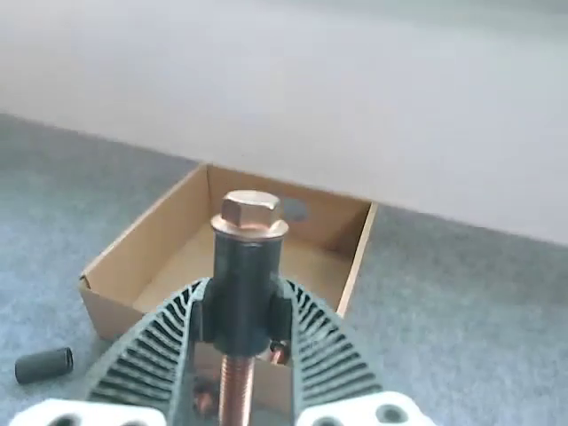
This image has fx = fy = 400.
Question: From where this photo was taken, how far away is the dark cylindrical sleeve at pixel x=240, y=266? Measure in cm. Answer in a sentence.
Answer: The camera is 10.3 cm from the dark cylindrical sleeve at pixel x=240, y=266.

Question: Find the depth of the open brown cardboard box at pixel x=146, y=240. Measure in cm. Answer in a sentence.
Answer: It's roughly 34.1 cm from the lens.

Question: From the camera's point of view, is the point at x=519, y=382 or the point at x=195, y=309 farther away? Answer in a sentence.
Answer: The point at x=519, y=382 is further.

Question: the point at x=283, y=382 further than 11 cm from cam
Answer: yes

